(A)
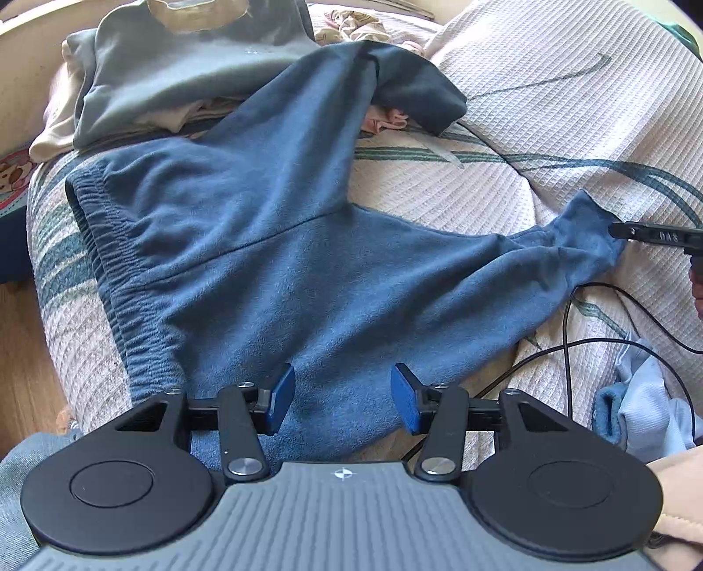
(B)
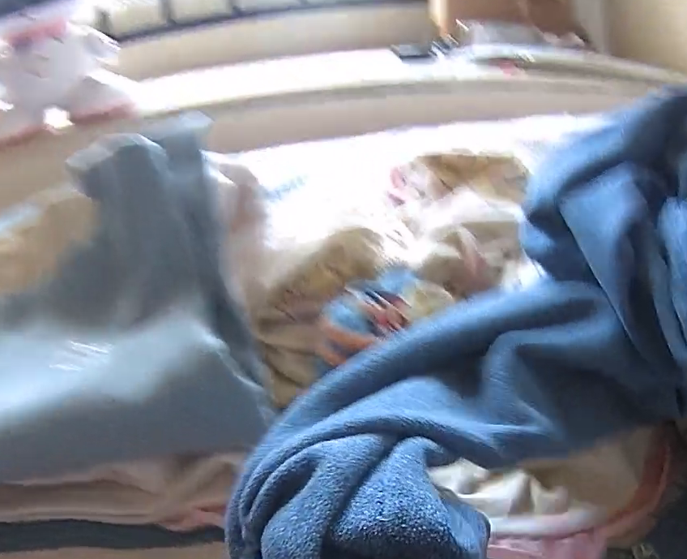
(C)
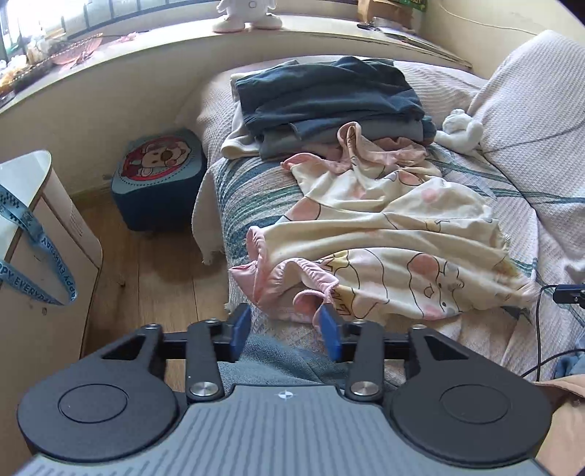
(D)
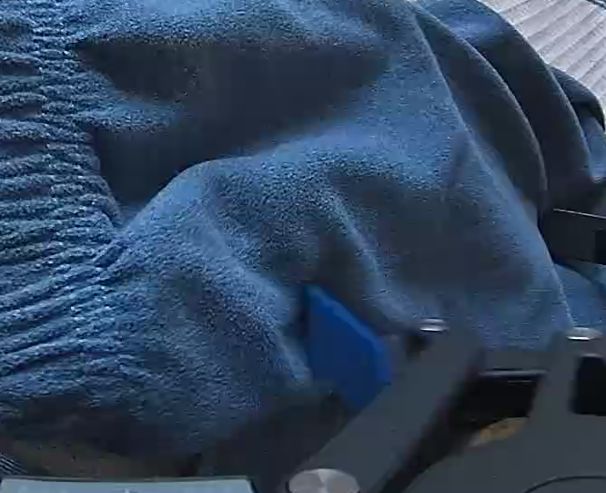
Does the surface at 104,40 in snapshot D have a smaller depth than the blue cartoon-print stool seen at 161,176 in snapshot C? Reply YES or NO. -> YES
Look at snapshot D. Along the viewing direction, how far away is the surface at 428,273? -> 0.180 m
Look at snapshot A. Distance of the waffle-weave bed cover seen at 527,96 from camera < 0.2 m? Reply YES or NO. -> NO
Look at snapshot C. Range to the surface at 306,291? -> 0.247 m
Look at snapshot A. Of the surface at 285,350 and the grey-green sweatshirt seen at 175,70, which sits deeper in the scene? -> the grey-green sweatshirt seen at 175,70
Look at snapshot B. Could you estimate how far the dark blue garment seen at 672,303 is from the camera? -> 0.193 m
